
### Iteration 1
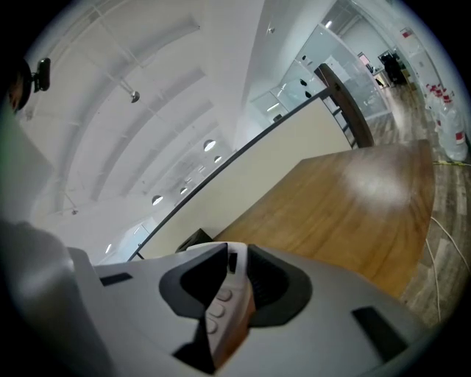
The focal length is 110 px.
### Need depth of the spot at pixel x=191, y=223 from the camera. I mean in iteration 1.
60 centimetres


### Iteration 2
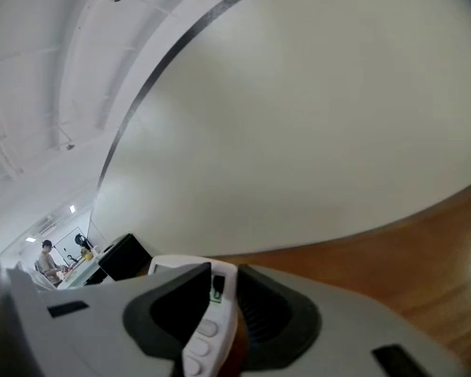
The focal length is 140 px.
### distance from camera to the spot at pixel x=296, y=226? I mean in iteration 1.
27 centimetres

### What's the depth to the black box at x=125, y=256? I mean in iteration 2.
30 centimetres

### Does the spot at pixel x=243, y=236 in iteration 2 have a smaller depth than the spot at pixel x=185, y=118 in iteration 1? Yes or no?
yes

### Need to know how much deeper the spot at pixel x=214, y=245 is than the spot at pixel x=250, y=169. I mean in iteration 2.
8 centimetres

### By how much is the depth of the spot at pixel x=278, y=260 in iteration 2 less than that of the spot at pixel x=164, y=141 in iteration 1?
313 centimetres

